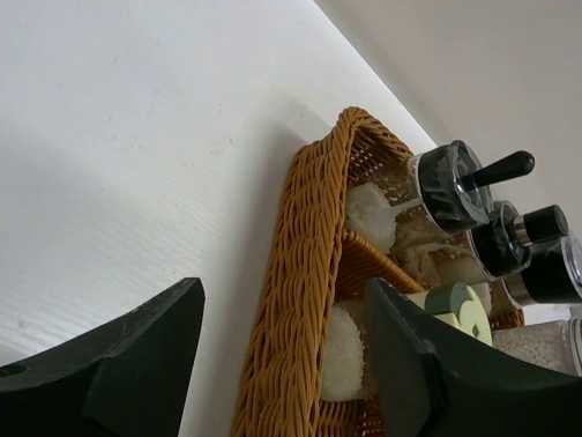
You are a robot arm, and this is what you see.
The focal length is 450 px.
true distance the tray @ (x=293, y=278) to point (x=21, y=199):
5.8in.
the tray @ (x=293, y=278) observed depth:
10.7in.
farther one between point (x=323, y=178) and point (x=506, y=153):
Point (x=506, y=153).
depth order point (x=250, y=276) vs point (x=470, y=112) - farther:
Point (x=470, y=112).
